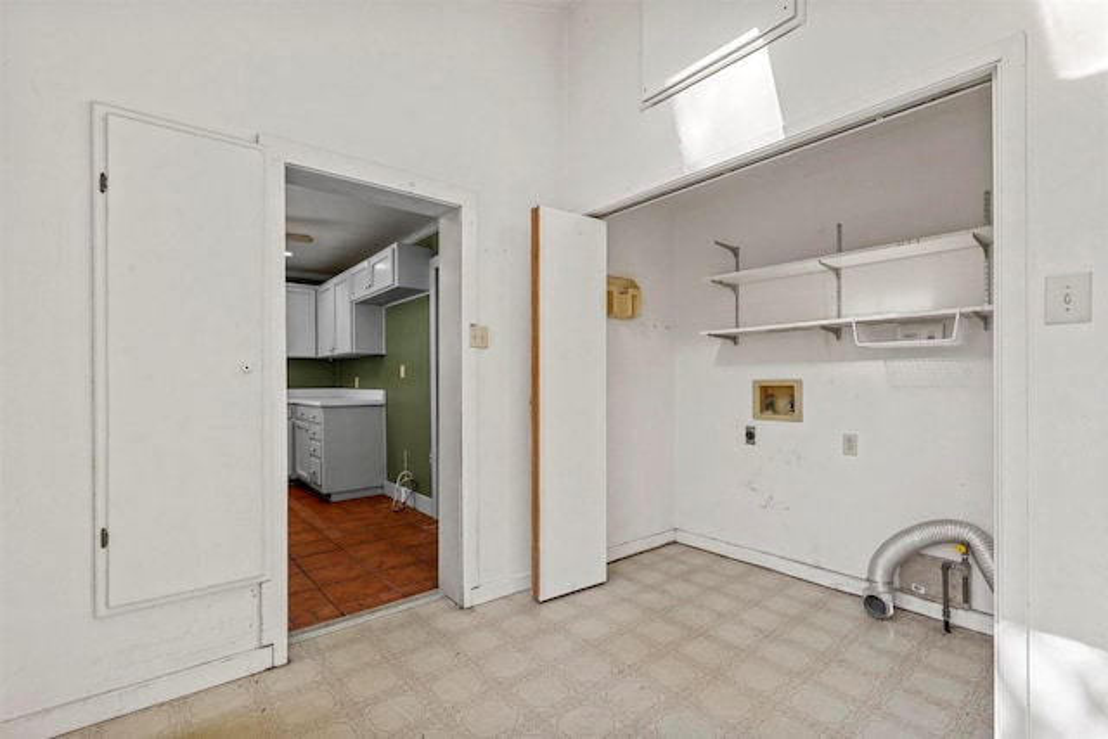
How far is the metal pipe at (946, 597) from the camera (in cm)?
236.1
